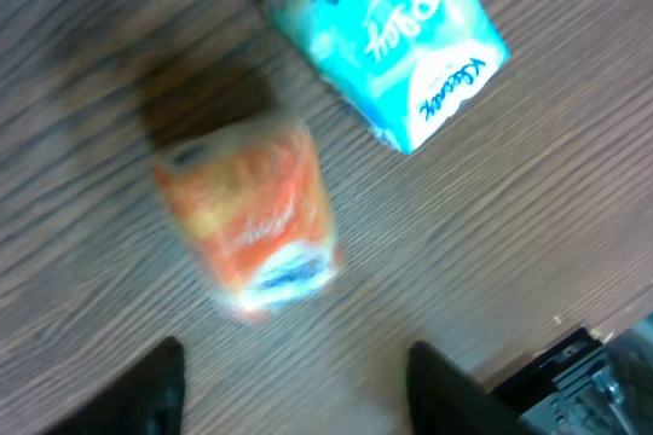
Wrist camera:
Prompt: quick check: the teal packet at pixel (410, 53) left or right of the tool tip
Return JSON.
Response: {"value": "right"}

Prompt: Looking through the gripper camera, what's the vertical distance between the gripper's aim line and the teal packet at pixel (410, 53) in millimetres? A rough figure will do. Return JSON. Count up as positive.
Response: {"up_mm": 66}

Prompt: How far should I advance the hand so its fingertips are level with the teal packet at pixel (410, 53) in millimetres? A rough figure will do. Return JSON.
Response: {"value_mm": 65}

